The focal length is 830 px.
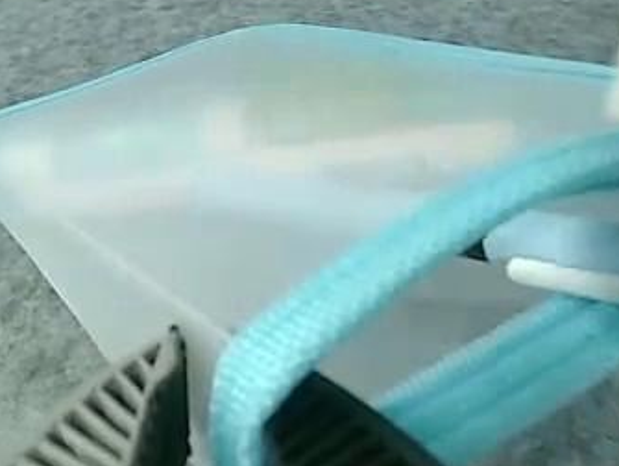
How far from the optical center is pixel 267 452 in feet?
0.327

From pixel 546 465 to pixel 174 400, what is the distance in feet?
0.372

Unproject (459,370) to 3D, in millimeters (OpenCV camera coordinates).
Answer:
(21, 19, 117)

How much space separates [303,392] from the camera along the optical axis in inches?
4.14

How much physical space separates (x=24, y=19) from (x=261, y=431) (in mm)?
294

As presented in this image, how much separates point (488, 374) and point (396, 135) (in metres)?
0.127

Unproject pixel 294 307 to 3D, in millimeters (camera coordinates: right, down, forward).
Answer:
(-2, 9, 101)

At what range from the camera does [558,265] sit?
0.114 m

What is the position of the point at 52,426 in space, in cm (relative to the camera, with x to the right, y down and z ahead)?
(-3.0, 2.3, 9.8)

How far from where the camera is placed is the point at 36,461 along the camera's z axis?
0.093 metres

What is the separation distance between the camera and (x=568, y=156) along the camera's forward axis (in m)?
0.111

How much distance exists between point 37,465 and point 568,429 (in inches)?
5.55

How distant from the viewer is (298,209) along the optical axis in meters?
0.209

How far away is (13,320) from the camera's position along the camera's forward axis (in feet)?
0.769

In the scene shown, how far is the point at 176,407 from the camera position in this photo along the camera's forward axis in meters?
0.111

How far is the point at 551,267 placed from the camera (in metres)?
0.115
